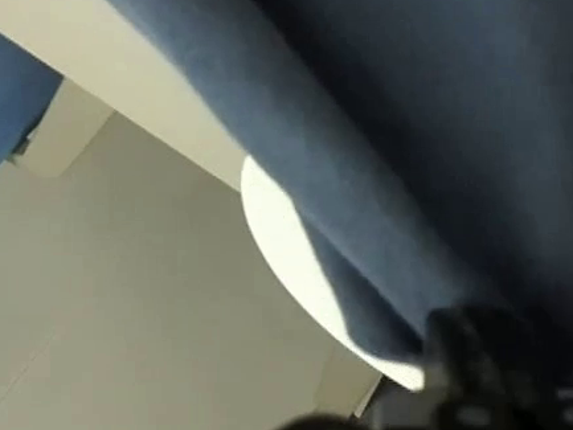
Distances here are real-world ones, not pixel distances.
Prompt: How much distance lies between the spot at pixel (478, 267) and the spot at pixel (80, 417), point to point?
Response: around 1.42 metres

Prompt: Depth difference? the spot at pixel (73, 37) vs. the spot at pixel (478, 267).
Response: around 0.34 metres

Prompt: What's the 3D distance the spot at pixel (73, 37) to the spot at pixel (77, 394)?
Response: around 1.11 metres

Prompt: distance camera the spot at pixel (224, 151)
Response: around 0.53 metres

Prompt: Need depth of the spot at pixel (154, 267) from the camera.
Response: around 1.67 metres

